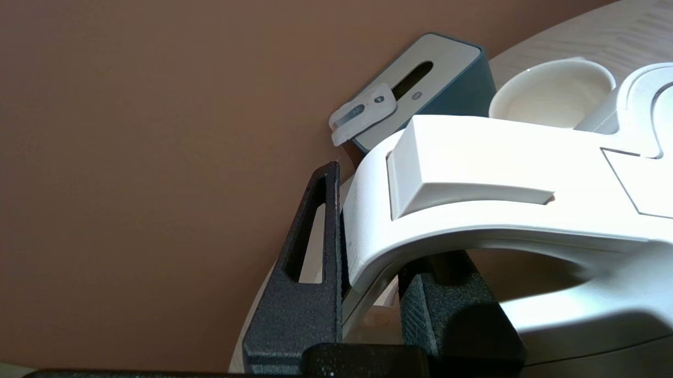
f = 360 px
what depth is pixel [452, 108] at
In centimetres, please. Reply in plain English.
=> The picture puts pixel [452, 108] at a depth of 41.6 centimeters.
Give me the depth of pixel [95, 255]. In centimetres, please. Reply in plain English.
=> The range from the camera to pixel [95, 255] is 42.9 centimeters.
Based on this photo, what's the distance between pixel [0, 238] and pixel [452, 108] (centimetres)? Reply in plain English.
=> The actual distance between pixel [0, 238] and pixel [452, 108] is close to 51.1 centimeters.
distance from camera to pixel [0, 238] (centimetres)? Reply in plain English.
=> The camera is separated from pixel [0, 238] by 37.5 centimeters.
Please determine whether pixel [540, 36] is closer to the camera than pixel [572, 70].
=> Nope.
camera to pixel [501, 8] distance pls
In centimetres, please. Reply in plain English.
=> Pixel [501, 8] lies at roughly 51.4 centimeters from the camera.
Range to pixel [144, 284] (centimetres)? Reply in plain English.
=> Relative to the camera, pixel [144, 284] sits at a depth of 48.2 centimeters.
